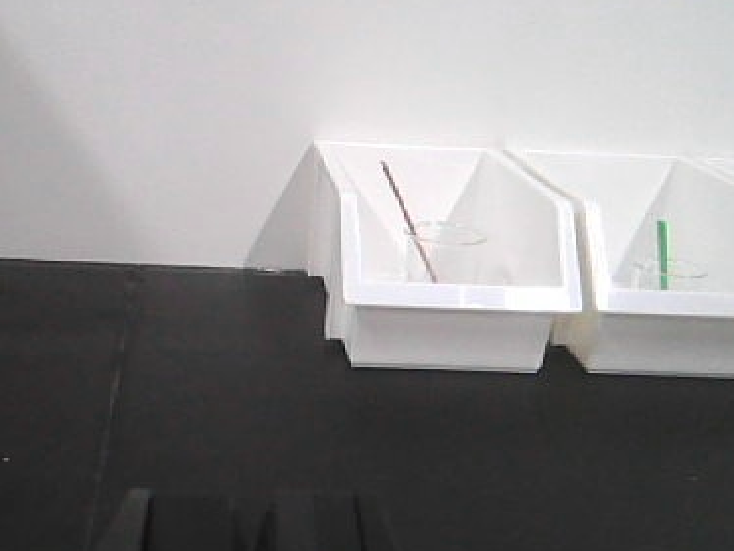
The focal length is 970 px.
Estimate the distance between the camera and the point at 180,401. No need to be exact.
approx. 565 millimetres
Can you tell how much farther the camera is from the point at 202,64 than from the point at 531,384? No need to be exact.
approx. 118 millimetres
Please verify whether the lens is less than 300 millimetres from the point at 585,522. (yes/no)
no
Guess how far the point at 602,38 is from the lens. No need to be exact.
approx. 806 millimetres
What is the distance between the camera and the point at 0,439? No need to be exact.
approx. 500 millimetres
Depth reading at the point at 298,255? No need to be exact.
approx. 821 millimetres
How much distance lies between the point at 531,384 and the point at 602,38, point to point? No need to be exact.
approx. 314 millimetres
